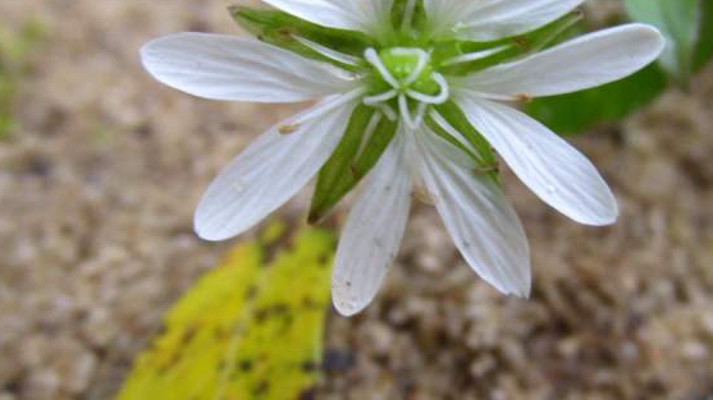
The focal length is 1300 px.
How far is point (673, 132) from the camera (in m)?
0.05
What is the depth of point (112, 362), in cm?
4.5
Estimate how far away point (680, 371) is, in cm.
4.7
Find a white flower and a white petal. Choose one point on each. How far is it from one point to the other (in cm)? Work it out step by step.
White flower: at (406, 65), depth ≈ 4.0 cm
White petal: at (238, 69), depth ≈ 3.8 cm
Difference in the image plane ≈ 0.5 cm
Depth difference = 4.0 − 3.8 = 0.2 cm
Distance = √(difference in the image plane² + depth difference²) = √(0.5² + 0.2²) = 0.5 cm
